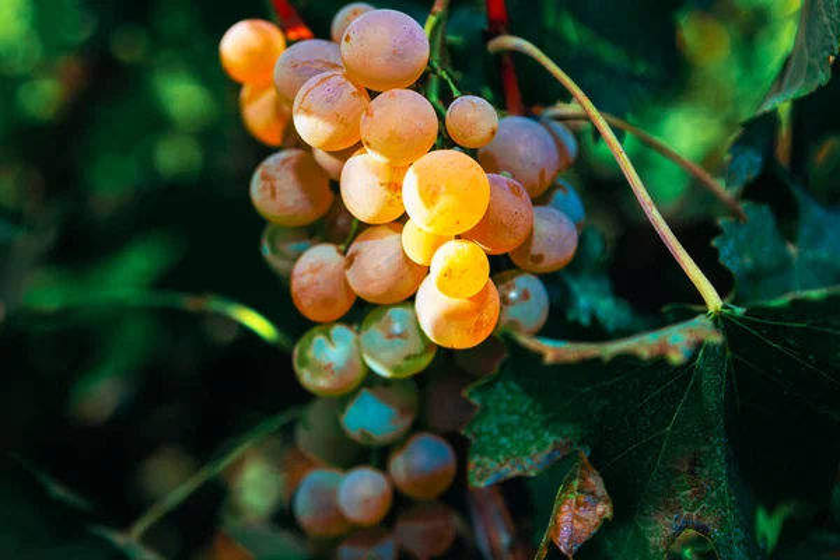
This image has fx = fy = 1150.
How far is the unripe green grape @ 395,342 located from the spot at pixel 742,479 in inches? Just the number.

3.0

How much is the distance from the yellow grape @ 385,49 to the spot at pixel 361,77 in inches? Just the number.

0.3

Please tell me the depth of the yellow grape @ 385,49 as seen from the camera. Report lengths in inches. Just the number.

8.5

